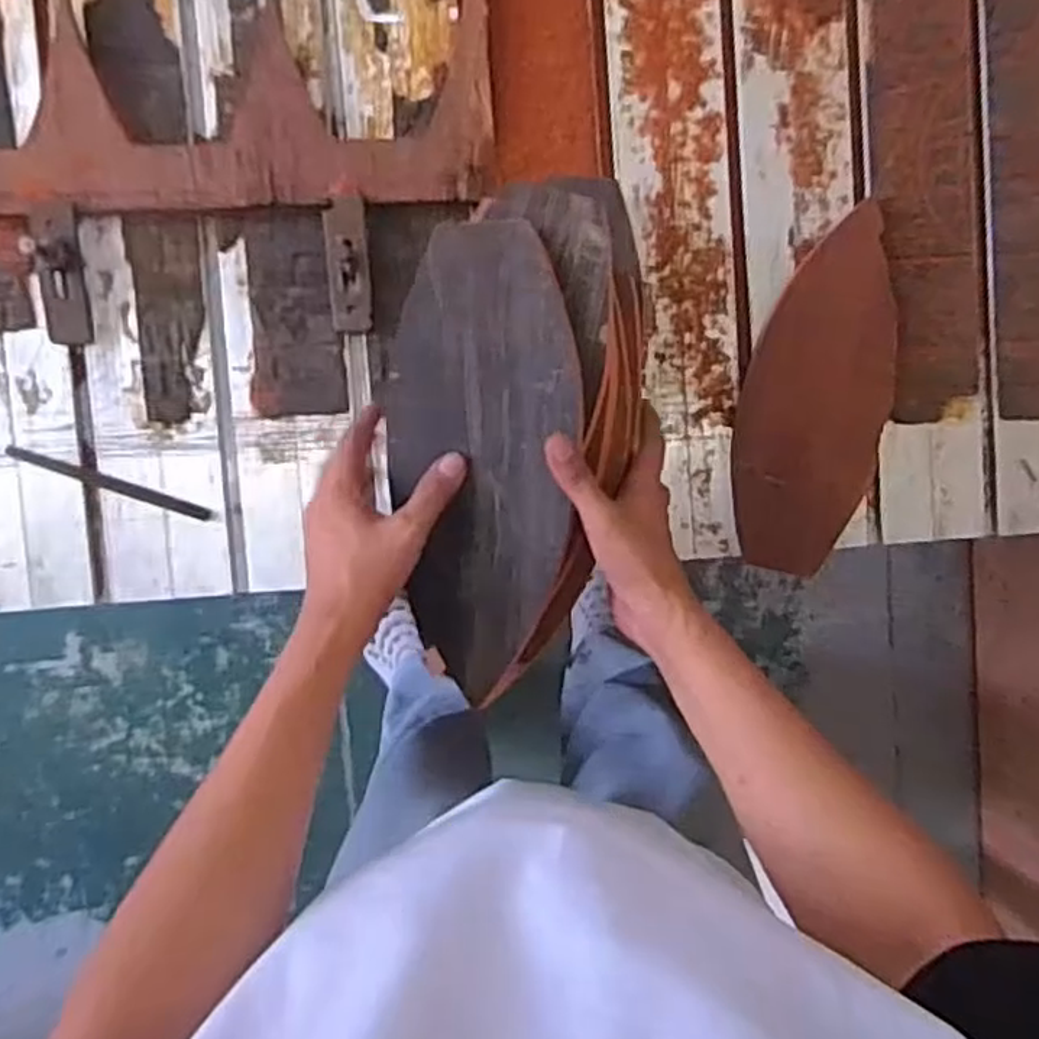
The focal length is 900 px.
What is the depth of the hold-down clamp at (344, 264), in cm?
66.1
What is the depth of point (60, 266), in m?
0.618
